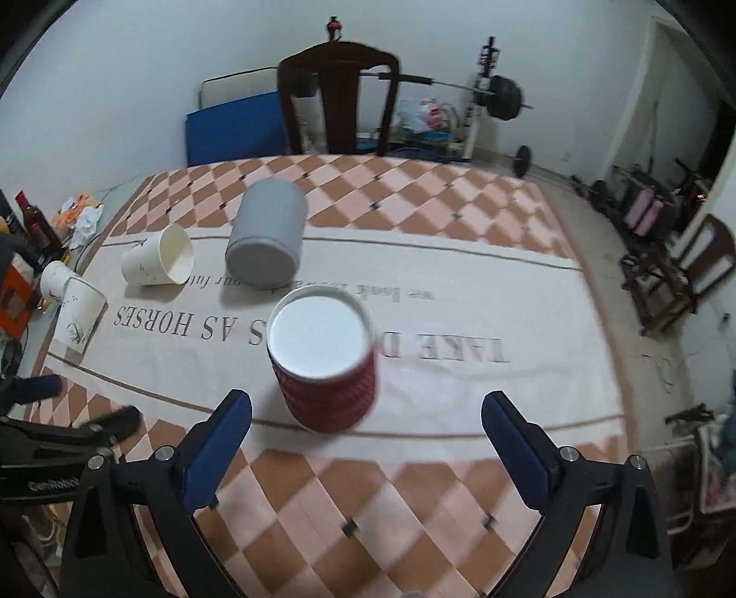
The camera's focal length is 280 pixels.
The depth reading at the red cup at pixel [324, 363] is 14 centimeters.
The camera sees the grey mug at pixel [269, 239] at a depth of 23 centimeters.
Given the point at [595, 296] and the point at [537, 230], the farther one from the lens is the point at [537, 230].
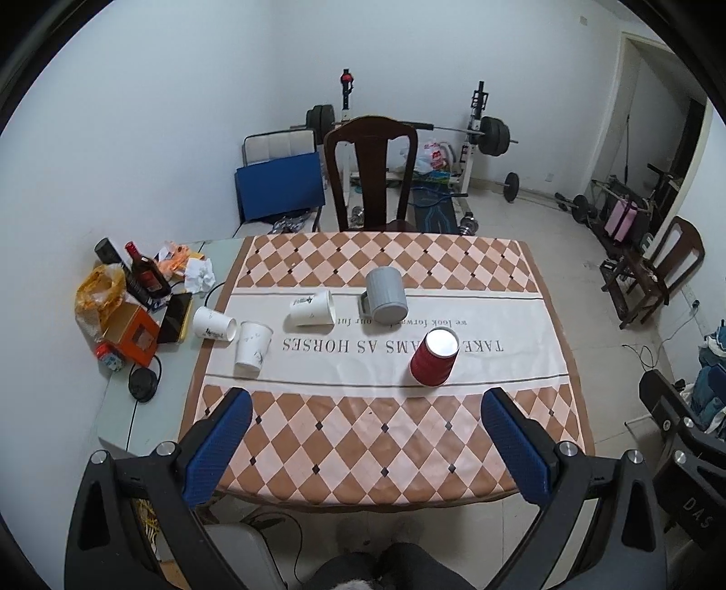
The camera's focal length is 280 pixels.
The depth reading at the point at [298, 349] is 56 centimeters.
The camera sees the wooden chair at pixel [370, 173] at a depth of 110 centimeters.
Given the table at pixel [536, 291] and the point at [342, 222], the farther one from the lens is the point at [342, 222].
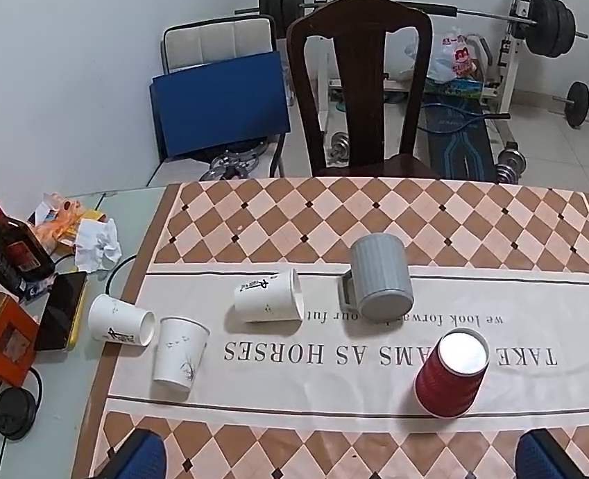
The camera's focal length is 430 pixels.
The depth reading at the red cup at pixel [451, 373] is 41 centimeters.
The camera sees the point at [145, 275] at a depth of 68 centimeters.
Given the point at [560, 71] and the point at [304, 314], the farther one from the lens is the point at [560, 71].
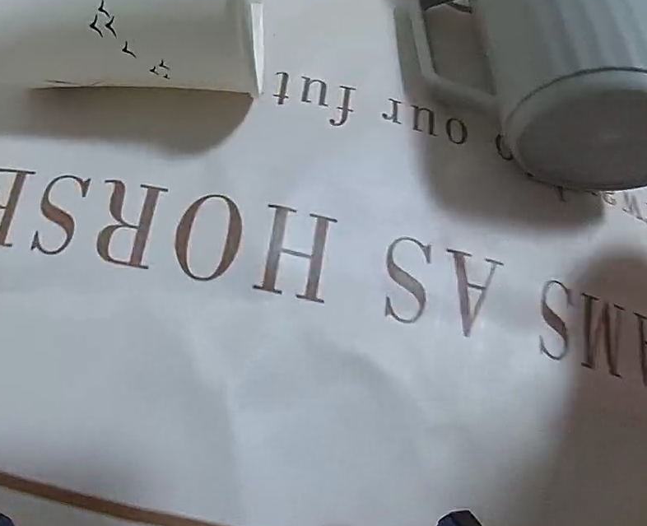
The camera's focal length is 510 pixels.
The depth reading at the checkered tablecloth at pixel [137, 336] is 14 centimeters.
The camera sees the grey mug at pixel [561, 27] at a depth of 13 centimeters.
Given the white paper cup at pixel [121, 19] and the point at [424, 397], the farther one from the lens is the point at [424, 397].
